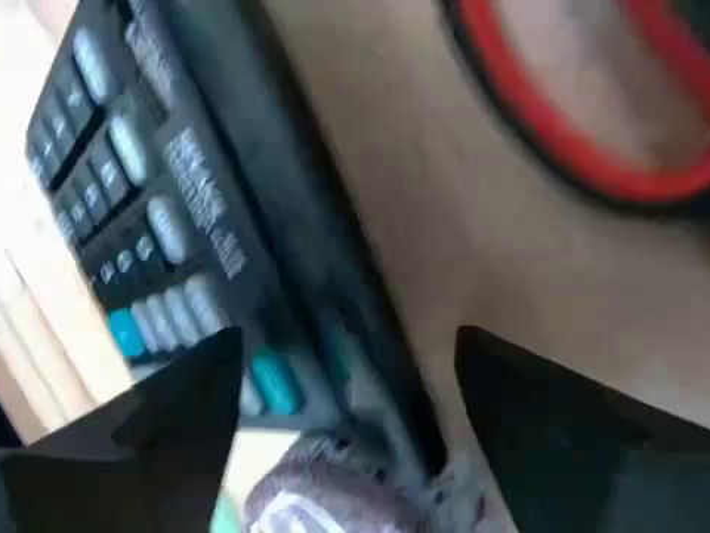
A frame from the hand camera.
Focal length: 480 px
How much more distant from the viewpoint is point (93, 138) than point (477, 228)? Round it. Reply in plain English.
1 inch, approximately.
Q: distance between point (255, 150) and point (34, 212)? Round it. Reply in plain English.
Approximately 6 inches.
How far away from the viewer does point (99, 372) sit? Round it. Reply in plain English.
Roughly 9 inches from the viewpoint.
I want to know how far point (255, 150) is from the camera. Round it. Reply in plain English.
Somewhere near 4 inches.
What's the depth of point (567, 360) in this frame? Round it. Reply in plain English.
4 inches.
Who's closer to the camera, point (352, 28) or point (34, 212)? Reply in plain English.
The nearer one is point (352, 28).
How long would a straight line from point (93, 138) to point (567, 360) be? Round it. Reply in plain English.
That's roughly 5 inches.
